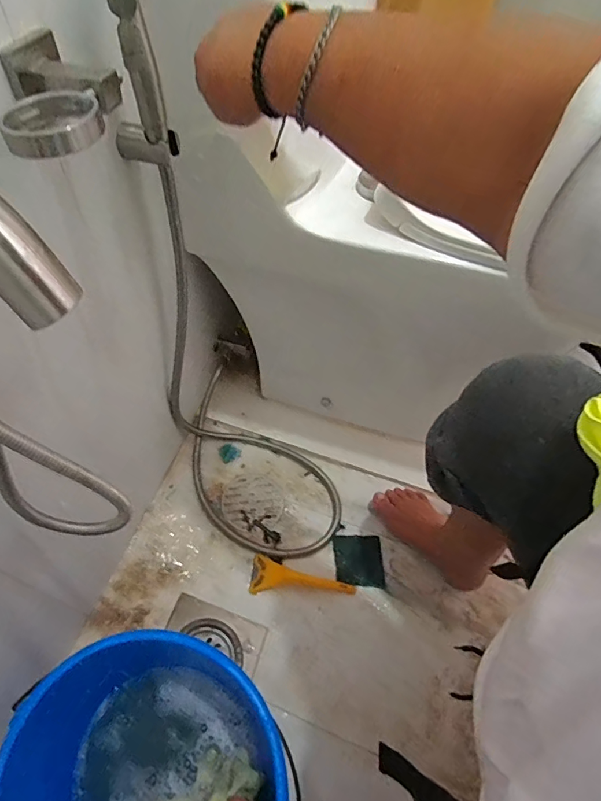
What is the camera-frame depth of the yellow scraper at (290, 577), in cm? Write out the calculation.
Edges: (248, 587), (355, 588)
Physical span across the line of sight ≈ 17.0 cm
Apparent span = √((355 − 248)² + (588 − 587)²) = 107 px
Focal length ≈ 460 px
Depth = focal length × physical span ÷ apparent span = 460 × 17.0 ÷ 107 = 73.1 cm
